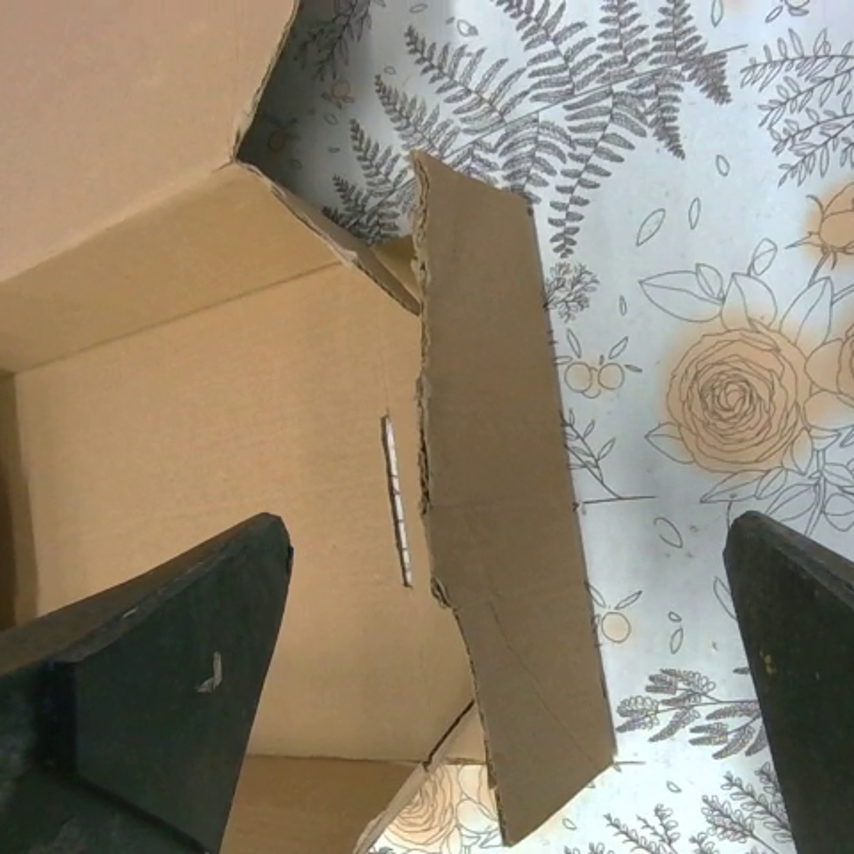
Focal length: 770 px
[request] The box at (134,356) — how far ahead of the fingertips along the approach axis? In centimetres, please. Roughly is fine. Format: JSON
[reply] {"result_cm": 15}
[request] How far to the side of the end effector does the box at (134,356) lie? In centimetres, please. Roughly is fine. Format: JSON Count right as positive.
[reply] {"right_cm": -16}
